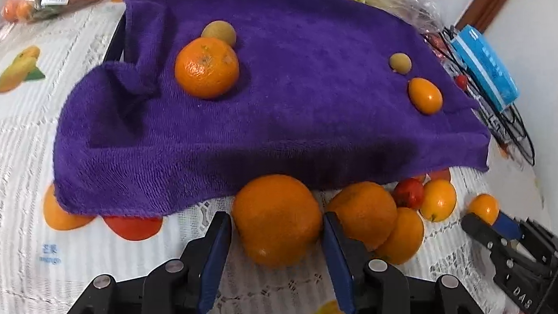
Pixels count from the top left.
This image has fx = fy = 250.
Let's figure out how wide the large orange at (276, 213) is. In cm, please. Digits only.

3.7

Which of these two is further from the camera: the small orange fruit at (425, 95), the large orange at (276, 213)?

small orange fruit

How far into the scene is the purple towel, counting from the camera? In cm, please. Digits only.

18.4

